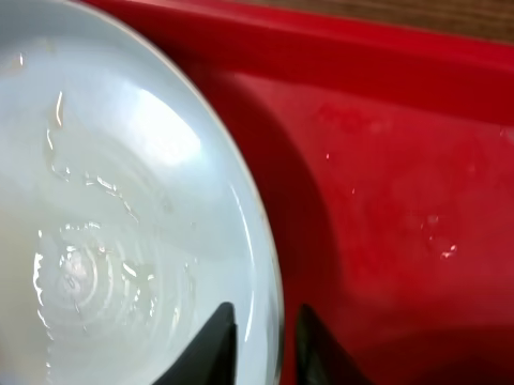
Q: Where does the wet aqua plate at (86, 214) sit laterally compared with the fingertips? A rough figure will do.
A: Just about 7 centimetres left.
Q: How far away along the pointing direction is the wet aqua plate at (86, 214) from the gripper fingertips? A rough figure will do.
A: Still 4 centimetres.
